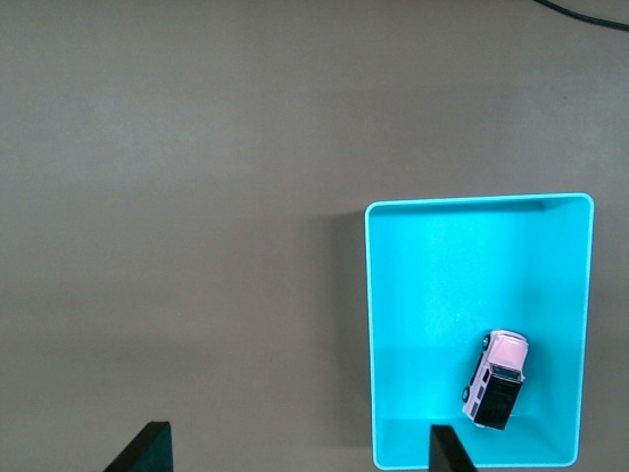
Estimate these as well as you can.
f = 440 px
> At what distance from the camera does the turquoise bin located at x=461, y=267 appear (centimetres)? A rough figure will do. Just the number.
57
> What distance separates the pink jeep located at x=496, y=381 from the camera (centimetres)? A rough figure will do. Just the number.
54
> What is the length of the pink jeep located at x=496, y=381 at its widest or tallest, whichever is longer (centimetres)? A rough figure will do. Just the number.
13
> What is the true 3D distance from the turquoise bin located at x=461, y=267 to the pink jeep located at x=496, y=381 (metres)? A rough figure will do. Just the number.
0.15
